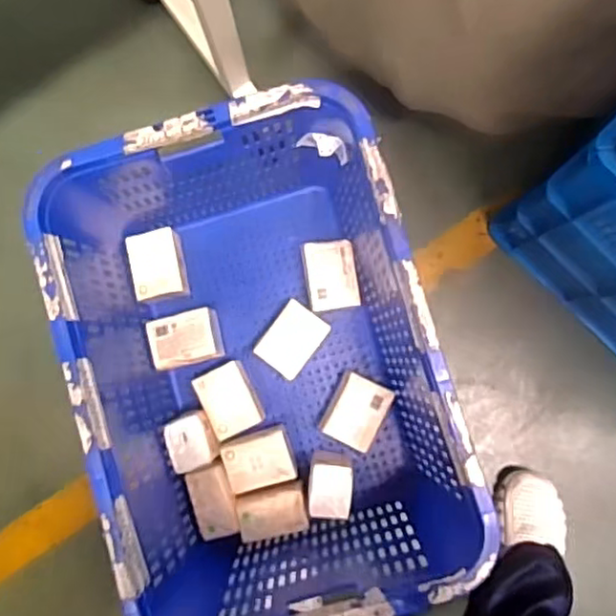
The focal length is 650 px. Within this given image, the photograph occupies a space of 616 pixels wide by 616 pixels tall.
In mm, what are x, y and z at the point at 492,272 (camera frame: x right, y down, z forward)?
(343, -66, 1220)

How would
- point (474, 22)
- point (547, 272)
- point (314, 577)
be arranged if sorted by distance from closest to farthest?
point (474, 22) → point (314, 577) → point (547, 272)

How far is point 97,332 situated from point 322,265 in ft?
1.325

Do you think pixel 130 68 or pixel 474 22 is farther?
pixel 130 68

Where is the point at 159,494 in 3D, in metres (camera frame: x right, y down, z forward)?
(-0.237, 0.298, 1.029)

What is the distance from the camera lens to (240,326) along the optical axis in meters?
1.209

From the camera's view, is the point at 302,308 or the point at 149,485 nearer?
the point at 149,485

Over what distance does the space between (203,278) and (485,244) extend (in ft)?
1.742

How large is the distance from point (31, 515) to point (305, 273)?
0.705 metres

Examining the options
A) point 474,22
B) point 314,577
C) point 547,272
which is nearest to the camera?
point 474,22

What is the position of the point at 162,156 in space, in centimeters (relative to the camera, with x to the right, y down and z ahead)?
(-21.3, -22.3, 93.6)

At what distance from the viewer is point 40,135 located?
128.2 cm

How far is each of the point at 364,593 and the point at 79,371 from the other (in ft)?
1.572

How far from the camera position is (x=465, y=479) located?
0.855 meters

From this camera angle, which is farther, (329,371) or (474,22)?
(329,371)

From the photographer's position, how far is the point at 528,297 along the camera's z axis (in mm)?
1218

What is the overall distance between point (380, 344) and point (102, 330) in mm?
486

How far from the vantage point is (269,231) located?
3.967 ft

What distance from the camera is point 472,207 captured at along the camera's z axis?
126.1 centimetres

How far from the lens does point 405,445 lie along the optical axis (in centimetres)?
116.6

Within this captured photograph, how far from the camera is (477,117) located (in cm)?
102.3

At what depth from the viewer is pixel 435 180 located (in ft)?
4.040

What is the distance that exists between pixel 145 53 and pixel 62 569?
3.321ft
